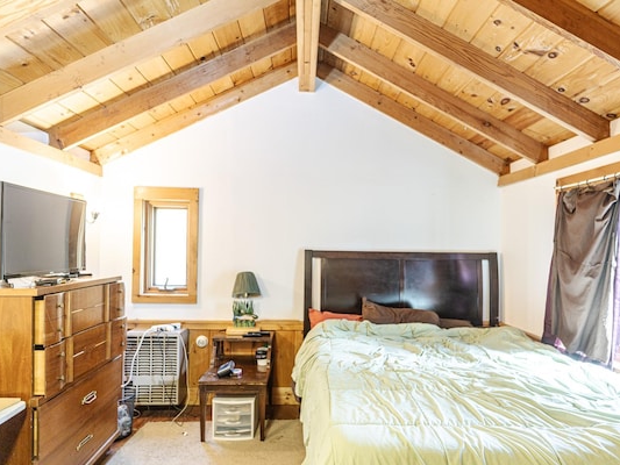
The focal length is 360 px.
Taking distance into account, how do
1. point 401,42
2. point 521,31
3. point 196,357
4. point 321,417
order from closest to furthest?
point 321,417
point 521,31
point 401,42
point 196,357

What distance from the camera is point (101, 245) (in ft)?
11.5

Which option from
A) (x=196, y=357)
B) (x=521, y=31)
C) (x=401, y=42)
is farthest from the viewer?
(x=196, y=357)

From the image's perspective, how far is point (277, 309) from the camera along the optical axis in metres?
3.48

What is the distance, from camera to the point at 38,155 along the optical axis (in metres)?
2.60

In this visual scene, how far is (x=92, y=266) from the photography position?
3404 millimetres

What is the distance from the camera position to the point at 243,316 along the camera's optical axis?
130 inches

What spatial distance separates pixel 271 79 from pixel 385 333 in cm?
252

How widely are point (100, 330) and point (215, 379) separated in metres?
0.89

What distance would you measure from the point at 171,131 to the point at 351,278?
2.17 metres

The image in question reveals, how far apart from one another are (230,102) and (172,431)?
2.86 m

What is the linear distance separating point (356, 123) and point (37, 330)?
292 cm

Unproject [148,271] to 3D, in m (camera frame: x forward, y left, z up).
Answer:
(3.57, 1.54, -0.37)

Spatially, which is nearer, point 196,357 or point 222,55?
point 222,55

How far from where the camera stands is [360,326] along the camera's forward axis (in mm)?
2989

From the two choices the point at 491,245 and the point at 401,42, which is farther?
the point at 491,245

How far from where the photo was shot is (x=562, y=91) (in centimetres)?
225

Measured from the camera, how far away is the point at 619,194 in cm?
212

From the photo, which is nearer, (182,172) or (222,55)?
(222,55)

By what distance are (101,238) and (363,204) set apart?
97.7 inches

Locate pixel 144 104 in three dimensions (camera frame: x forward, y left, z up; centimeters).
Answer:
(283, 125, 97)

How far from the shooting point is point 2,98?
7.34 ft

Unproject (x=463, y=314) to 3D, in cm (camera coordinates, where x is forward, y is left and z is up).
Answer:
(344, -148, -79)
